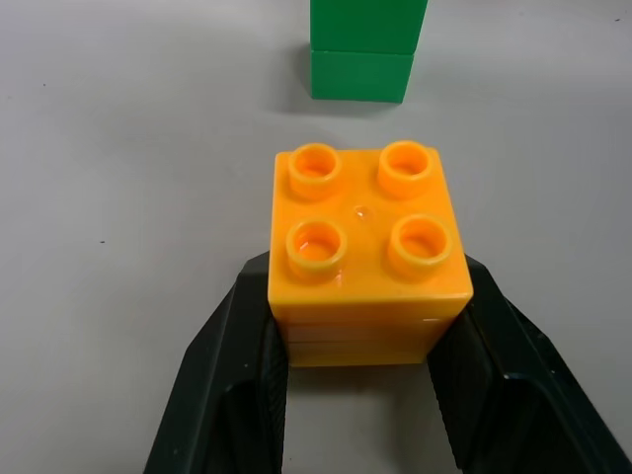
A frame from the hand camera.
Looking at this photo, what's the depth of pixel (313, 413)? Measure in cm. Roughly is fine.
8 cm

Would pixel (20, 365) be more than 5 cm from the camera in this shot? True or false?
true

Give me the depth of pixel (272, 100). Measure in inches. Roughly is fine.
5 in

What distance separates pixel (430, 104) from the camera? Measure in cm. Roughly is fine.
13 cm

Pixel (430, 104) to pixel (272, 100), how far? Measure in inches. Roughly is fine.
2 in

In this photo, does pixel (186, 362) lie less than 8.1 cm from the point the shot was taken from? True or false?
true

